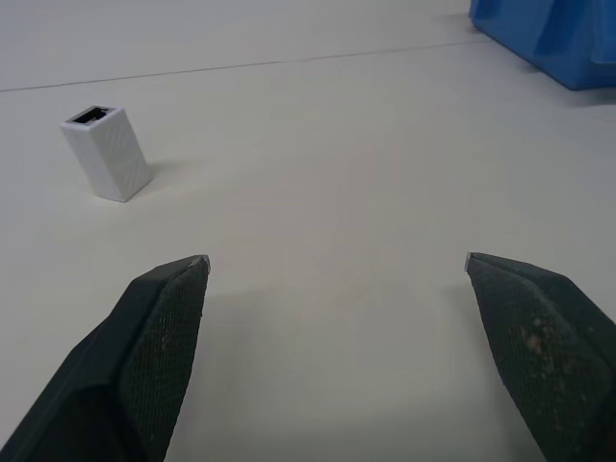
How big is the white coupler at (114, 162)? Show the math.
Real size: about 3.8 cm
Endpoints: (86, 108), (132, 195)
Size in the image = sqrt((132 - 86)^2 + (195 - 108)^2) = 98 px
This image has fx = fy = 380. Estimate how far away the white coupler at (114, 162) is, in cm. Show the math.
Depth = focal length * real size / size in the image = 380 * 3.8 / 98 = 14.7 cm
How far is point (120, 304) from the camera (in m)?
0.069
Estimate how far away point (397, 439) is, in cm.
8.8
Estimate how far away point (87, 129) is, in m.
0.139
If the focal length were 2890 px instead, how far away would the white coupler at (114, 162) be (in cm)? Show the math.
Depth = focal length * real size / size in the image = 2890 * 3.8 / 98 = 112.1 cm
